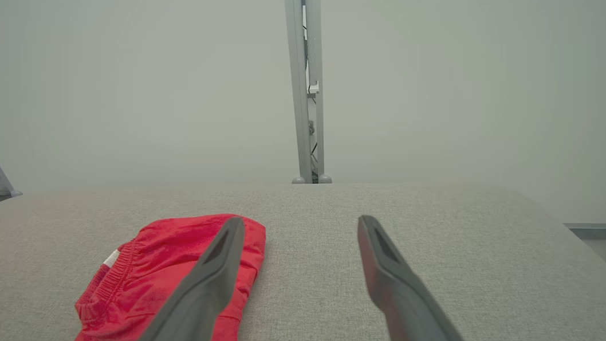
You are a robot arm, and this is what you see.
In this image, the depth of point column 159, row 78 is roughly 73.0 cm.
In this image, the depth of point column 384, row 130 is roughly 75.9 cm.
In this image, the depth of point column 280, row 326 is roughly 24.9 cm.
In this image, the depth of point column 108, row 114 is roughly 77.5 cm.
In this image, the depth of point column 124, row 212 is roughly 45.3 cm.
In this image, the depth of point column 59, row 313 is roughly 27.1 cm.
